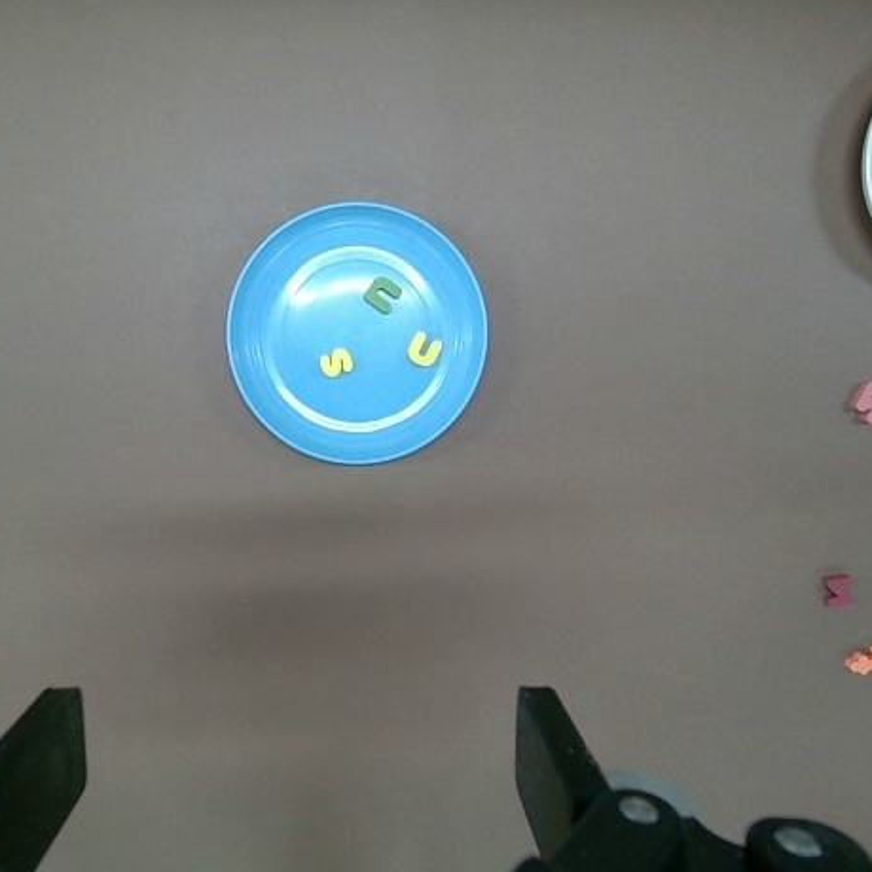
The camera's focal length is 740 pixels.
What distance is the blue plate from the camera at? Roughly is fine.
57 cm
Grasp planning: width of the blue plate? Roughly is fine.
20 cm
